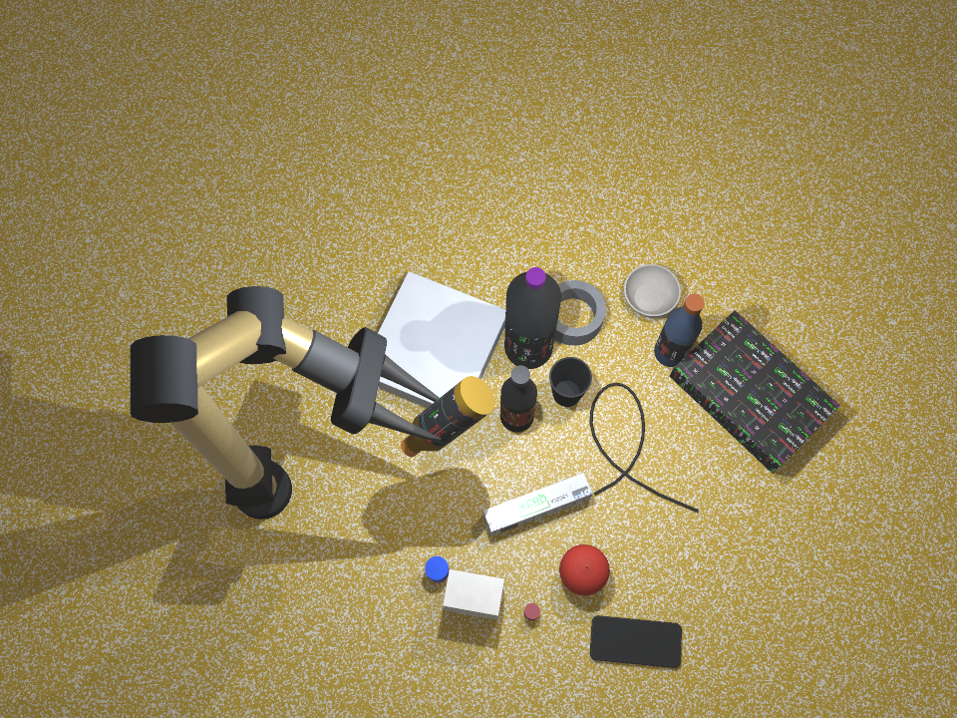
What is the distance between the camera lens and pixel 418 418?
1.487 meters

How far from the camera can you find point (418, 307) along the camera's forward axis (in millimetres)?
1830

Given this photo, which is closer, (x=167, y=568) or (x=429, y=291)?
(x=167, y=568)

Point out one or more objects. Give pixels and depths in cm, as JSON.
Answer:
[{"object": "phone", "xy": [636, 641], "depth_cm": 167.0}]

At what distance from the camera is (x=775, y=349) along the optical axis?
1789 mm

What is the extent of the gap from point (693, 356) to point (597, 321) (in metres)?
0.177

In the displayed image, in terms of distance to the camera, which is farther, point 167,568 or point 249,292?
point 167,568

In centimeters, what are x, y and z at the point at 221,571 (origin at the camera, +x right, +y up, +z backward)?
(-43.2, -35.8, -172.3)

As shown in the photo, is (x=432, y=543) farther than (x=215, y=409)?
Yes

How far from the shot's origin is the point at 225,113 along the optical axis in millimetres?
2019

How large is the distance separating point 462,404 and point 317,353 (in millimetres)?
209

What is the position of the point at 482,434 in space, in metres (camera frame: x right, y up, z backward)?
(0.008, -0.132, -1.797)

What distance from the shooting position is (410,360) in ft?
5.896

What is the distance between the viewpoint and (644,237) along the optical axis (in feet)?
6.294

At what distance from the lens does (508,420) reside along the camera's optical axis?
174.0cm

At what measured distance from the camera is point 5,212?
195.2 cm

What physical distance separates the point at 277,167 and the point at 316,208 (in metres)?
0.121

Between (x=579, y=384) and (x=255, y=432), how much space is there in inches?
22.70
